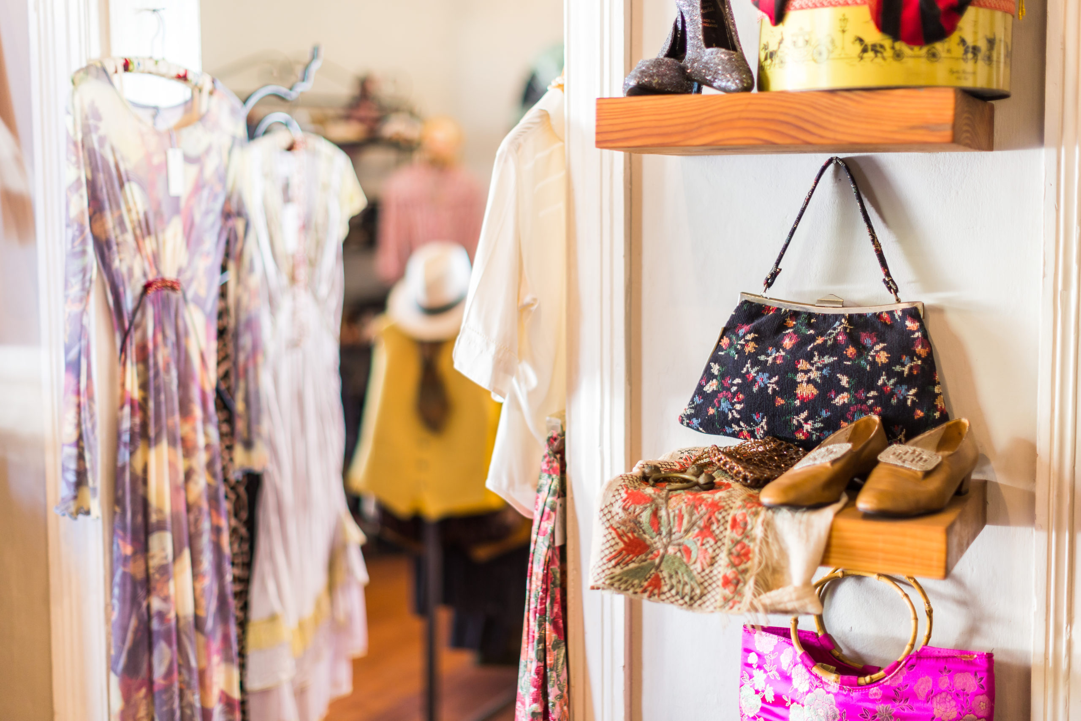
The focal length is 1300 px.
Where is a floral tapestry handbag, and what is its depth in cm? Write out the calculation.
Position in the image: (818, 364)
Opposite edges: (695, 388), (929, 343)
Apparent span = sqrt((929 - 695)^2 + (388 - 343)^2) = 238 px
Actual span ≈ 28.2 cm
Depth = focal length * actual span / apparent span = 1300 * 28.2 / 238 = 154.0 cm
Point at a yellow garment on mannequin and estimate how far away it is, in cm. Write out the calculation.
Position in the image: (419, 449)
Opposite edges: (387, 319), (448, 513)
Apparent span = sqrt((448 - 387)^2 + (513 - 319)^2) = 203 px
Actual span ≈ 45.0 cm
Depth = focal length * actual span / apparent span = 1300 * 45.0 / 203 = 288.2 cm
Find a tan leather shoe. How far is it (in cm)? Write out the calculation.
Position in the image: (921, 472)
Opposite edges: (859, 509), (974, 441)
Apparent span = sqrt((974 - 859)^2 + (509 - 441)^2) = 134 px
Actual span ≈ 14.1 cm
Depth = focal length * actual span / apparent span = 1300 * 14.1 / 134 = 136.8 cm
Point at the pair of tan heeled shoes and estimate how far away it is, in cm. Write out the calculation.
Position in the image: (881, 469)
Opposite edges: (762, 489), (976, 458)
Apparent span = sqrt((976 - 762)^2 + (489 - 458)^2) = 216 px
Actual span ≈ 23.0 cm
Depth = focal length * actual span / apparent span = 1300 * 23.0 / 216 = 138.4 cm
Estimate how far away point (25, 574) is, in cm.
230.0
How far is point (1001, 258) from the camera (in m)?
1.517
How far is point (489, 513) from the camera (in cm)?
285.1
